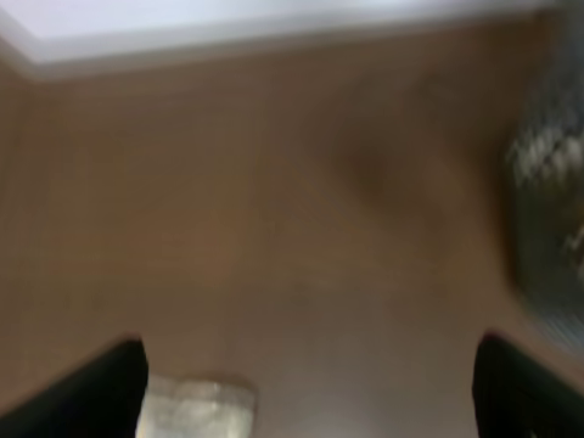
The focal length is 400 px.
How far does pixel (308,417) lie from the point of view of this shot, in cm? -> 41.4 cm, roughly.
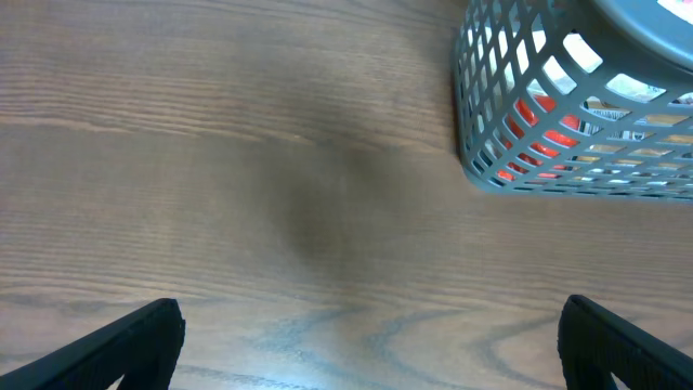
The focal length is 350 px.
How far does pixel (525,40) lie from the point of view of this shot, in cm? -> 24.3 cm, roughly.
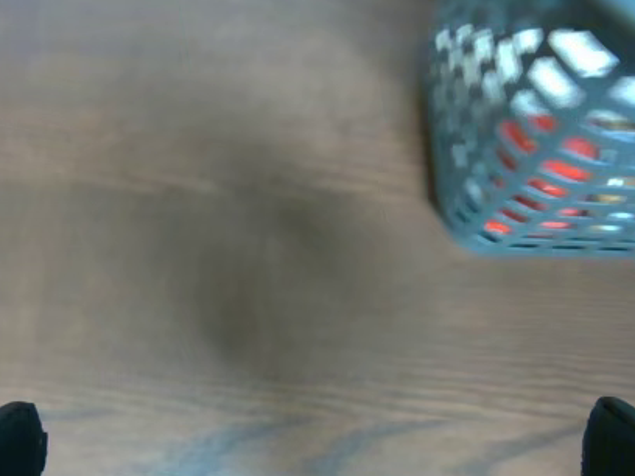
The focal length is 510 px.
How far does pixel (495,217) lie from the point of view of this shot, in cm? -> 35.6 cm, roughly.
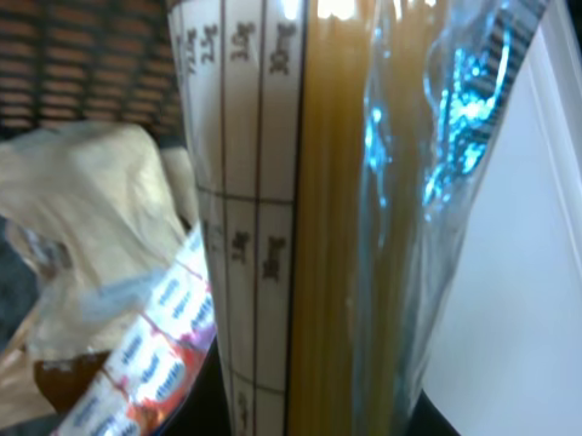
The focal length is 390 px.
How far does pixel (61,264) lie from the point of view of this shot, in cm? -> 35.5 cm, roughly.
